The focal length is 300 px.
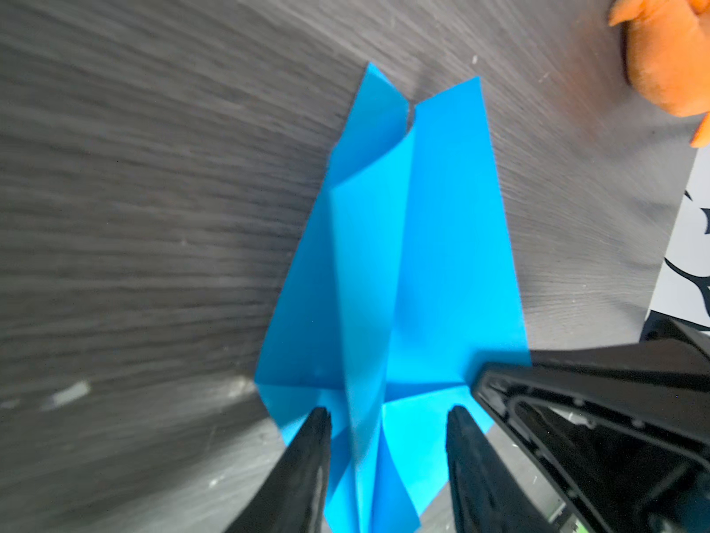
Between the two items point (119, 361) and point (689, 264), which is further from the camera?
point (689, 264)

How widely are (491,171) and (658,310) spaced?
0.669 m

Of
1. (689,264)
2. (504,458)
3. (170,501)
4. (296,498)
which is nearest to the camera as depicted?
(296,498)

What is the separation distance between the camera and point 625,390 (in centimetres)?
8.8

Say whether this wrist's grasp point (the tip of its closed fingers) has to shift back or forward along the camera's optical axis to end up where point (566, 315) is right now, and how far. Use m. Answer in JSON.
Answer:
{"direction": "forward", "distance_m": 0.145}

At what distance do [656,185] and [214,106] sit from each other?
470 mm

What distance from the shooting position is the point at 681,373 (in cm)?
8.9

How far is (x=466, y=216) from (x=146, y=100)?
0.275 feet

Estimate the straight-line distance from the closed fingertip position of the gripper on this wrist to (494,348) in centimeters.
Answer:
4.7

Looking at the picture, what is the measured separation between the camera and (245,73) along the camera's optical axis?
0.074m

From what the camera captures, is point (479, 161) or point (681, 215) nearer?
point (479, 161)

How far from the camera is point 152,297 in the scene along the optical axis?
0.077 m

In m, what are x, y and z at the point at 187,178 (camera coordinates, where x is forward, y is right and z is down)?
(0.074, -0.039, -0.020)

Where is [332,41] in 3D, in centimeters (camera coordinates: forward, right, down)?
(8.3, -0.6, -5.9)

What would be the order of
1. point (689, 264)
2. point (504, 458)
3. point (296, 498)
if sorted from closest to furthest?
point (296, 498) < point (504, 458) < point (689, 264)

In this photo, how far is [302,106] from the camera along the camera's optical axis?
0.272 ft

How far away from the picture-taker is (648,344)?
0.336ft

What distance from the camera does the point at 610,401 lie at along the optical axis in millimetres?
86

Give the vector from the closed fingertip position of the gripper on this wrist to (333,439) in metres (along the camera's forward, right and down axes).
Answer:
(0.000, -0.016, 0.002)

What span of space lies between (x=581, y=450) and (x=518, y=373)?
0.159 ft

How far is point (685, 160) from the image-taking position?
38.6 cm

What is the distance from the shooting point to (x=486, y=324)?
0.332ft

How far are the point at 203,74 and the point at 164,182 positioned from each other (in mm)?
25

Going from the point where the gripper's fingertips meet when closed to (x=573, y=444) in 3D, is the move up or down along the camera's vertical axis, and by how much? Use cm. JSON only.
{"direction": "down", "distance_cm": 1.8}

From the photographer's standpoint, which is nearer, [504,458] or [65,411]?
[65,411]

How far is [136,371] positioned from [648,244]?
0.537 metres

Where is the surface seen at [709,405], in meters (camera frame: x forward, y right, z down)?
(0.079, 0.106, 0.039)
